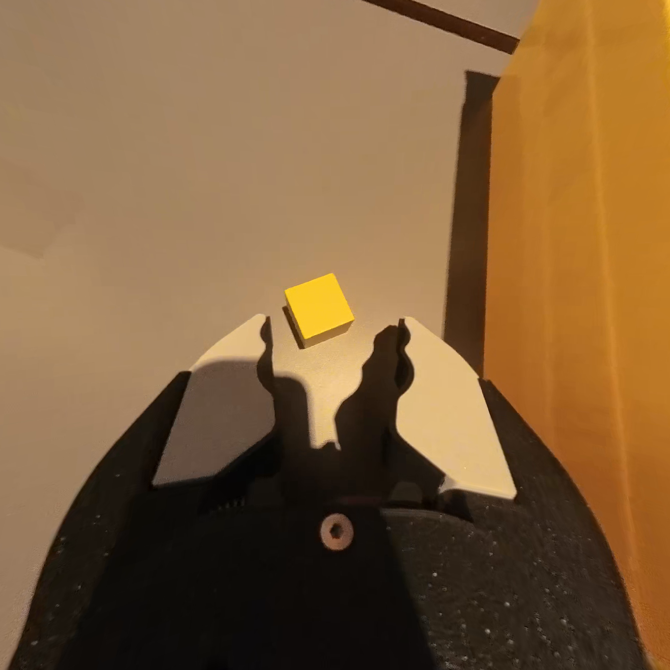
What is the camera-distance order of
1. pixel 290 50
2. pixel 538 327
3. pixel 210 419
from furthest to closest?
1. pixel 290 50
2. pixel 538 327
3. pixel 210 419

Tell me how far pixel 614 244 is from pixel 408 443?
0.085 metres

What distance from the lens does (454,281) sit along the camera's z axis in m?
0.167

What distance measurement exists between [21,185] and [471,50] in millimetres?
309

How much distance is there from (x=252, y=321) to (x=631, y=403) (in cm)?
11.8

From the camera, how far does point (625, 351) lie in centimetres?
7.4

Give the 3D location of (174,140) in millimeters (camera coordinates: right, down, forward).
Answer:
(-96, -117, 169)

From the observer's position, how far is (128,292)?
14.6 cm

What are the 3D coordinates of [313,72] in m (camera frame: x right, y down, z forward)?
(-0.015, -0.178, 0.191)

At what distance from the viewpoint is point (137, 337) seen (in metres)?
0.142

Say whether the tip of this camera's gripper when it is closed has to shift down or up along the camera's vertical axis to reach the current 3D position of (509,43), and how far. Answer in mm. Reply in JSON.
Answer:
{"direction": "up", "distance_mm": 214}

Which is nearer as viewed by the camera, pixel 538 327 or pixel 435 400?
pixel 435 400

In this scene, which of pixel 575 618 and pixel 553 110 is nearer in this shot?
pixel 575 618

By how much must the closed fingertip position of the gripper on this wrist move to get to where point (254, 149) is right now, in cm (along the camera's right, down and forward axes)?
(-4.9, -10.3, 3.0)

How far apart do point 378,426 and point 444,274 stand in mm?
97

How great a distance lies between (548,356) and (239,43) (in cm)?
26.4

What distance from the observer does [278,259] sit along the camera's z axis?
159 millimetres

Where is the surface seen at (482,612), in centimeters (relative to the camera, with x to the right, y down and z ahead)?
(2.1, 4.0, 4.0)

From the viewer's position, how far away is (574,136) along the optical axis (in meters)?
0.108

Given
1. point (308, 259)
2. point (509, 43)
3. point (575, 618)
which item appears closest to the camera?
point (575, 618)

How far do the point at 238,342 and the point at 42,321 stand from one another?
11.7cm

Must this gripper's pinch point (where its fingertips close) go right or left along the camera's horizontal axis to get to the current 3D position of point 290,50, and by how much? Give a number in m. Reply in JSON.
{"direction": "left", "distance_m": 0.030}

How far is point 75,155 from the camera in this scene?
0.525 feet

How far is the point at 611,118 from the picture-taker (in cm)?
9.1

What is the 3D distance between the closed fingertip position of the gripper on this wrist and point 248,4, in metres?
0.238

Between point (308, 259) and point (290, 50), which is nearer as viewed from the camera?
point (308, 259)

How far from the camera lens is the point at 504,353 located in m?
0.132
